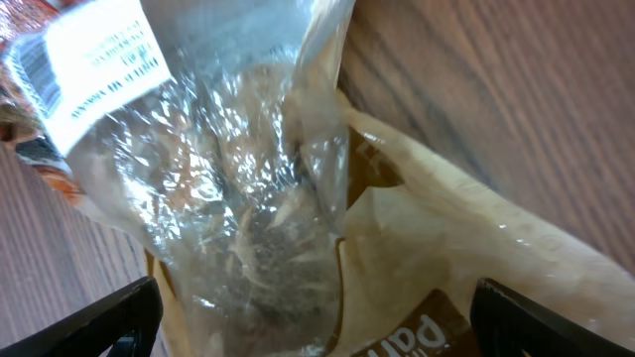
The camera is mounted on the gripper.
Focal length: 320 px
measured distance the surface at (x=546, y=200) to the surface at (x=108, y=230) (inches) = 7.2
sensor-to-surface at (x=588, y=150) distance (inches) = 4.7
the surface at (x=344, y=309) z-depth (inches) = 5.0
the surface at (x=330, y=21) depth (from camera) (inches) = 5.0
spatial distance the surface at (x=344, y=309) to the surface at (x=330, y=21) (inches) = 4.5
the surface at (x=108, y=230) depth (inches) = 5.8
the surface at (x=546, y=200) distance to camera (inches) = 4.7
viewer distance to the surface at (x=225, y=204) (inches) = 5.1
